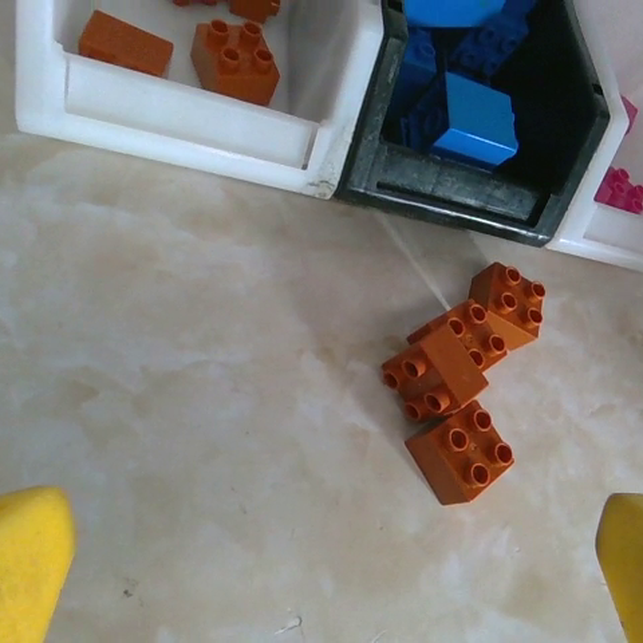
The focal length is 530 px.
left/right + up/down from the gripper axis to the white bin at x=288, y=144
A rough figure will do.
It needs 2 cm to the left and 4 cm up.
left/right + up/down from the gripper axis to the stray orange brick at x=113, y=40
A rough figure will do.
It needs 9 cm to the left and 8 cm up.
left/right + up/down from the gripper axis to the black rectangular plastic bin at x=517, y=201
A rough figure will do.
It needs 9 cm to the right and 1 cm up.
left/right + up/down from the gripper axis to the blue brick at x=464, y=121
A rough figure will do.
It needs 6 cm to the right and 5 cm up.
The black rectangular plastic bin at x=517, y=201: how far in front of the fingers, along the direction the hand points? A rough figure will do.
Still 19 cm.
Robot, how far forward along the tool axis is the stray orange brick at x=113, y=40 from your fingertips? A rough figure will do.
Roughly 16 cm.
